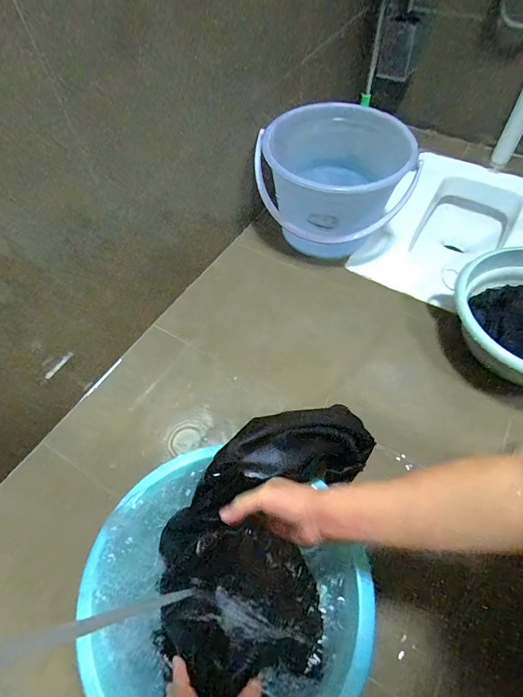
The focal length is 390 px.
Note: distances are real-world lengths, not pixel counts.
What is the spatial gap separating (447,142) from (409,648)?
1.229 meters

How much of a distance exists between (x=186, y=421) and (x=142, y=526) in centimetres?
24.7

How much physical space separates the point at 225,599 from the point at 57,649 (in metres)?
0.264

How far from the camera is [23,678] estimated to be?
0.502 meters

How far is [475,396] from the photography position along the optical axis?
72.0cm

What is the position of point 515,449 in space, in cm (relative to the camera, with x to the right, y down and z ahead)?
(42.7, 17.0, 65.2)

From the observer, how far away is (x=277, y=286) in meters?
0.840

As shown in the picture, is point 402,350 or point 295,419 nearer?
point 295,419

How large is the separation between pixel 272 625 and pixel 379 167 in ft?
3.091

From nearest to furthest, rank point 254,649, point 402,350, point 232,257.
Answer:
point 254,649 < point 402,350 < point 232,257

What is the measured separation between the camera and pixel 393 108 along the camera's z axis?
3.679 ft

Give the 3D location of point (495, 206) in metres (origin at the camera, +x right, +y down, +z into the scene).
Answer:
(0.634, -0.384, 1.050)

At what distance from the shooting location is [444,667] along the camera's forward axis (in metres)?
0.511

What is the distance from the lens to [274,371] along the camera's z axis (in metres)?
0.740

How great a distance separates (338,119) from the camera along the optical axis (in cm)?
84.9

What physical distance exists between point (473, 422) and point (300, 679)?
19.09 inches

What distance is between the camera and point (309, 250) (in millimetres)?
894

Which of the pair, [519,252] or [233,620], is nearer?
[233,620]

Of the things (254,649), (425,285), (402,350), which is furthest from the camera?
(425,285)

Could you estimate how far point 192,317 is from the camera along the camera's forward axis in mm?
806

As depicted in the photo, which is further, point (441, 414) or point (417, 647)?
point (441, 414)

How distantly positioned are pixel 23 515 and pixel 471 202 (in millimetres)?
1254

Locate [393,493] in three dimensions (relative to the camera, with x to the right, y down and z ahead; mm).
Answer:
(129, 141, 378)
